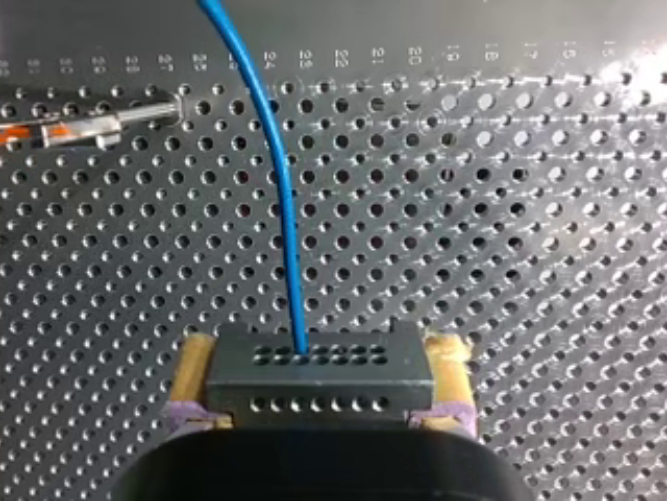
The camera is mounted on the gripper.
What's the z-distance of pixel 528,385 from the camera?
I'd say 39.4 cm.
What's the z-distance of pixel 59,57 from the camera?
I'd say 36.4 cm.
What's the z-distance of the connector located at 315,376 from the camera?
I'd say 11.0 cm.
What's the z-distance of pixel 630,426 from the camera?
I'd say 39.5 cm.
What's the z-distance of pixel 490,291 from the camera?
I'd say 38.2 cm.
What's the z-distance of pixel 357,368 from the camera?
I'd say 11.2 cm.
